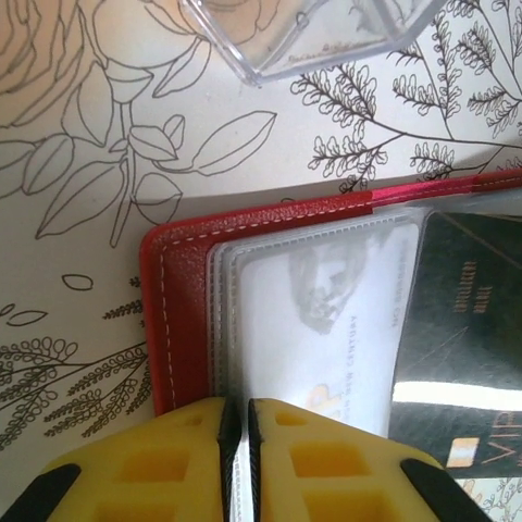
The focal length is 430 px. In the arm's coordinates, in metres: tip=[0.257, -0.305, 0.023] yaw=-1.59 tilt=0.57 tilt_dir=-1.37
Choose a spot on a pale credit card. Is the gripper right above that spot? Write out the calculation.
Pale credit card: at (315, 326)
Spot straight below the gripper: (220, 396)
Gap right in the picture ≈ 0.020 m
Gap up in the picture ≈ 0.017 m
Picture right, in the arm's axes = (cos(yaw), sin(yaw)) = (cos(-1.59), sin(-1.59)) = (-0.019, -1.000)
Picture up, in the arm's axes = (-sin(yaw), cos(yaw)) = (1.000, -0.019)
Move = gap right * picture right + gap up * picture up = 0.020 * (-0.019, -1.000) + 0.017 * (1.000, -0.019) = (0.017, -0.020) m
Target = tip + move = (0.257, -0.305) + (0.017, -0.020) = (0.274, -0.325) m
Length of the move = sqrt(0.017^2 + (-0.020)^2) = 0.026 m
Lined up (within 0.02 m)? 0.026 >= 0.02, so no
